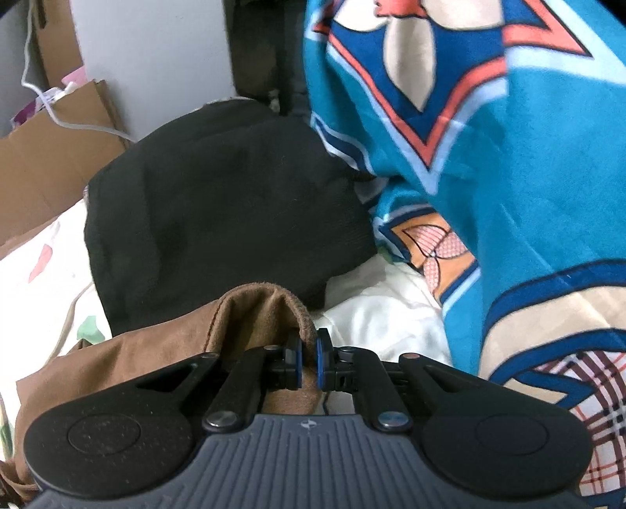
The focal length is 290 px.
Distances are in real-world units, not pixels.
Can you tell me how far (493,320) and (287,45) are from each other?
64.3cm

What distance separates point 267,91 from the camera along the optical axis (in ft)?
1.93

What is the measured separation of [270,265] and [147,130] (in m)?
0.36

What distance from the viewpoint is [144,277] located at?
0.733 feet

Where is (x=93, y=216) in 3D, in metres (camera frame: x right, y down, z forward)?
(-0.218, -0.050, 0.226)

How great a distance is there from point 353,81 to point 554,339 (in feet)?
0.65

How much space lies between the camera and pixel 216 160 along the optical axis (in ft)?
0.88

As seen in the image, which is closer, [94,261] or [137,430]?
[137,430]

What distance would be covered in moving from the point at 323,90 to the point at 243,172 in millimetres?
110

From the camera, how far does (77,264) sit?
31.6cm

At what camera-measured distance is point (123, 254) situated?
0.22 m

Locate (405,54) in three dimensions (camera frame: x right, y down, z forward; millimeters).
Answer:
(53, -119, 125)

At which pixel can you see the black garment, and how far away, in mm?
[218, 203], 253 mm

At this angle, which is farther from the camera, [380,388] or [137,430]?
[380,388]

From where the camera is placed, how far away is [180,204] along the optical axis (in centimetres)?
24.5

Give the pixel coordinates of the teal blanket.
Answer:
(508, 195)

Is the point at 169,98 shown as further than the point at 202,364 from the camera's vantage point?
Yes

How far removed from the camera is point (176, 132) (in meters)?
0.30

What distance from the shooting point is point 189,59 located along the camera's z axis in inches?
13.47
